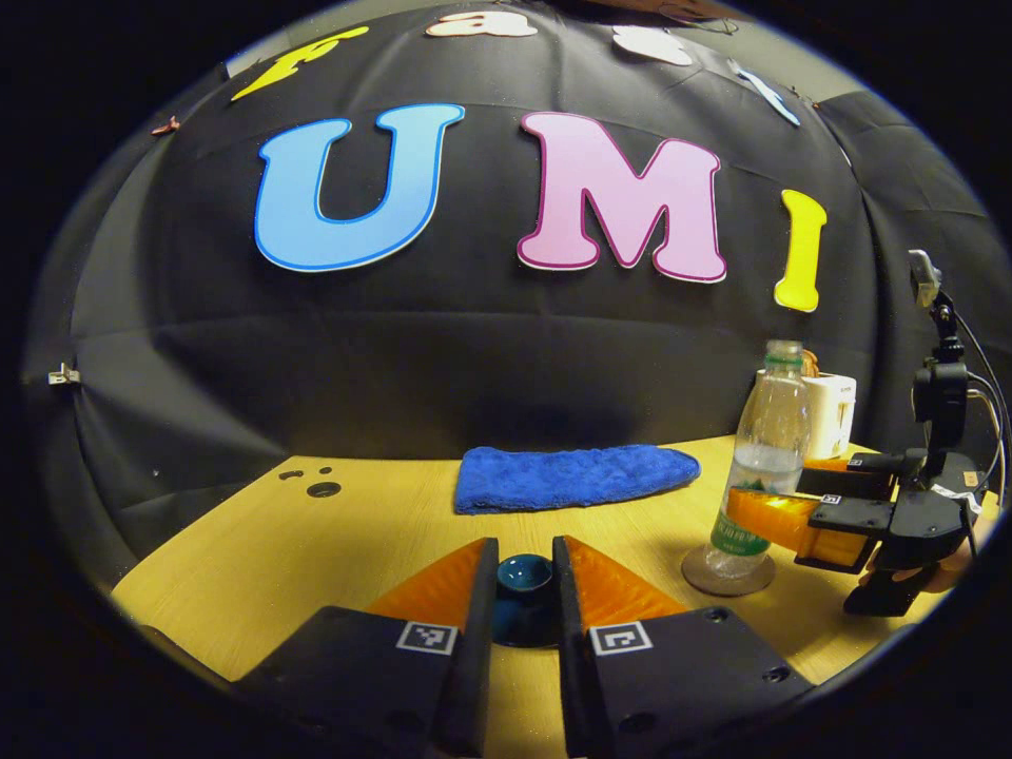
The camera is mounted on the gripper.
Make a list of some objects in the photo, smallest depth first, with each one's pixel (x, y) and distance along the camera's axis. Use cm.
- blue letter U: [292, 232]; 33.1 cm
- pink letter M: [580, 159]; 36.4 cm
- blue towel: [490, 480]; 42.8 cm

